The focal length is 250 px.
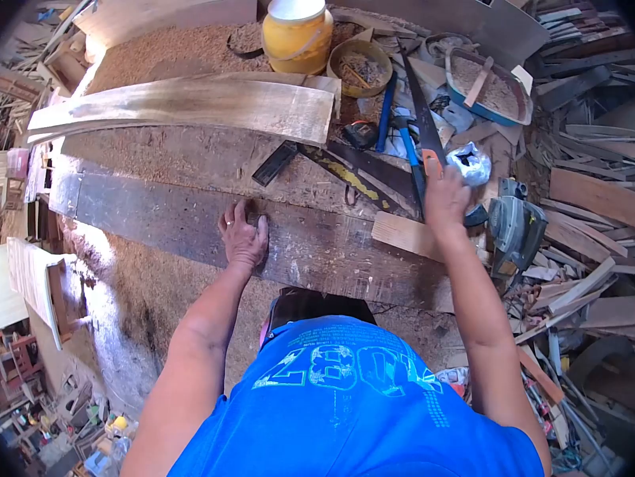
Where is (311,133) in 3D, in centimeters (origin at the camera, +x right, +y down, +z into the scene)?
(-1.1, -19.2, 41.8)

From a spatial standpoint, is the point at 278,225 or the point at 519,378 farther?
the point at 278,225

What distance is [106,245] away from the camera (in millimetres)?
1323

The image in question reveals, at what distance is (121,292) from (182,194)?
1.49 meters

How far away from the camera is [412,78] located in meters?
0.50

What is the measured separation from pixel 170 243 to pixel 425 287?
2.173ft

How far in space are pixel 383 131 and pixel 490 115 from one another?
0.31 metres

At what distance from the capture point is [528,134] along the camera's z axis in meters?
1.17

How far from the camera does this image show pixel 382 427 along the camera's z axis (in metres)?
0.16

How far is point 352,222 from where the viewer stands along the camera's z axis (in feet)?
1.81

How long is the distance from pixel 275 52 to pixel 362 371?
63.3cm

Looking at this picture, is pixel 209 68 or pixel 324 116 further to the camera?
pixel 209 68

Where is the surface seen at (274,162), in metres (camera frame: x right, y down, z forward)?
(-0.096, -0.170, 0.525)

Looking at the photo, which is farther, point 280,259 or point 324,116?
point 280,259

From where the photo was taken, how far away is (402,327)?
1.30 m

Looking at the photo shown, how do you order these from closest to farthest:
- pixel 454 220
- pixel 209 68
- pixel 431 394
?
pixel 431 394 < pixel 454 220 < pixel 209 68

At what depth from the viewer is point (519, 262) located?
43.2 centimetres

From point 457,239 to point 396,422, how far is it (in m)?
0.34

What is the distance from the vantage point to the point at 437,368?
1269 mm

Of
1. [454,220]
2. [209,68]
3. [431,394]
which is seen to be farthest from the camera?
[209,68]

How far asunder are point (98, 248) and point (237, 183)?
5.554 feet

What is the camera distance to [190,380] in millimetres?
210

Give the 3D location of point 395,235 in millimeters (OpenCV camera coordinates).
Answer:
(175, -7, 528)
